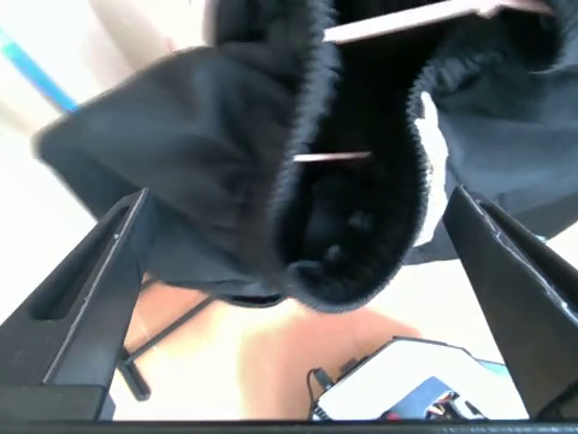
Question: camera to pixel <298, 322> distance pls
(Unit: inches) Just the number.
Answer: 47.2

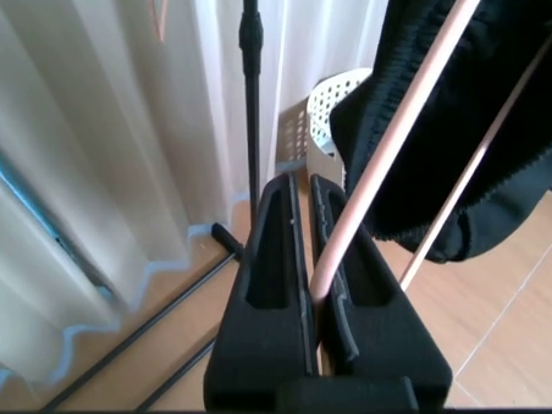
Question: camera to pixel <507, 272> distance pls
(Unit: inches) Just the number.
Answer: 49.8

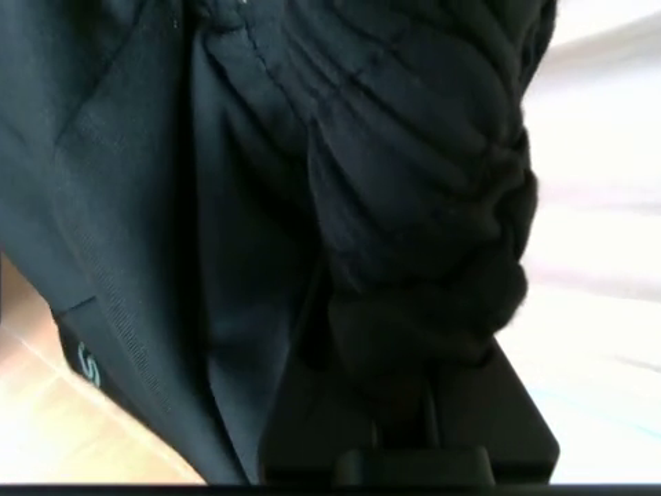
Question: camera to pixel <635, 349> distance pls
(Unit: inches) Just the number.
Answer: 32.4

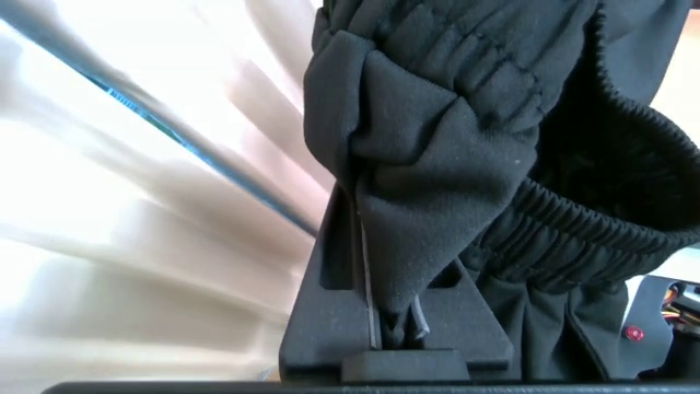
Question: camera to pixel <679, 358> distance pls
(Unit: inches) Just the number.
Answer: 29.2

